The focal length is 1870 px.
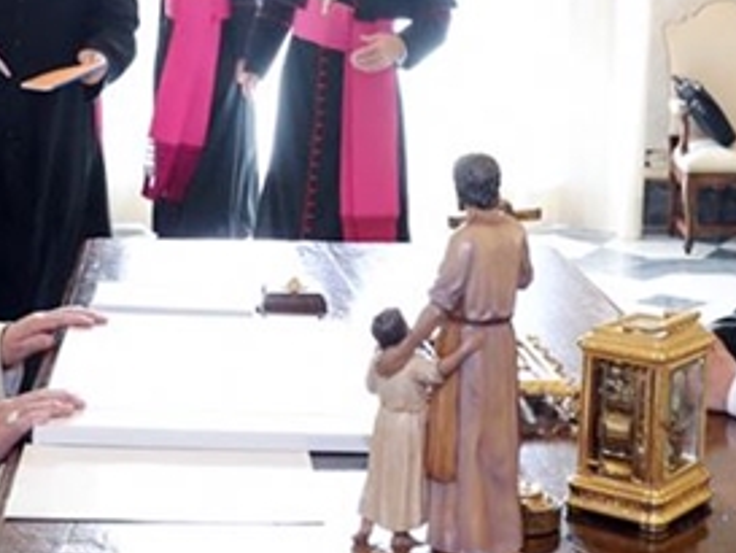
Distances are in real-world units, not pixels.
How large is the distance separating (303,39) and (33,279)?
1.42 m

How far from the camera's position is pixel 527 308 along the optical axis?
2.94 m

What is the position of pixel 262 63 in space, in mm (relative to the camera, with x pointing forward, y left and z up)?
(6244, 352, 713)

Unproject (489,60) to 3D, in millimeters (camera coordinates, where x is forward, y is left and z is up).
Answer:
(9066, -588, 1046)

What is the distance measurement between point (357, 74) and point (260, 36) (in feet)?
1.73

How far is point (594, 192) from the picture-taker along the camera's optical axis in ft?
30.0

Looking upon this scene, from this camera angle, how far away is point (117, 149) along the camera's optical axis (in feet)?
28.5

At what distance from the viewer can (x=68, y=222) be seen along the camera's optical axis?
492 cm

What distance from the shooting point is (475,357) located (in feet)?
5.37

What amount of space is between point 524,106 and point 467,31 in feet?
1.50

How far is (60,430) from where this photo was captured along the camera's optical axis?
81.8 inches

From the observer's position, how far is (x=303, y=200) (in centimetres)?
596

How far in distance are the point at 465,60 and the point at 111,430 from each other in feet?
23.3

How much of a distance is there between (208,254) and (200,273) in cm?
24

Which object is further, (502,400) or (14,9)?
(14,9)

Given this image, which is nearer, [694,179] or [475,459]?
[475,459]

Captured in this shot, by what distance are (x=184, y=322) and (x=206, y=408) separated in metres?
0.51

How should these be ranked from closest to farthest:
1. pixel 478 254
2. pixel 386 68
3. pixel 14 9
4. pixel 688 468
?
pixel 478 254 → pixel 688 468 → pixel 14 9 → pixel 386 68

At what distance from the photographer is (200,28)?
263 inches

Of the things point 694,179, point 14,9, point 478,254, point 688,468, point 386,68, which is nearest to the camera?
point 478,254

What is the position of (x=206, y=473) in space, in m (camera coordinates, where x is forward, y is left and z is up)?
(1.99, 0.17, -0.21)

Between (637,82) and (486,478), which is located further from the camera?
(637,82)

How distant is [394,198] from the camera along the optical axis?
233 inches
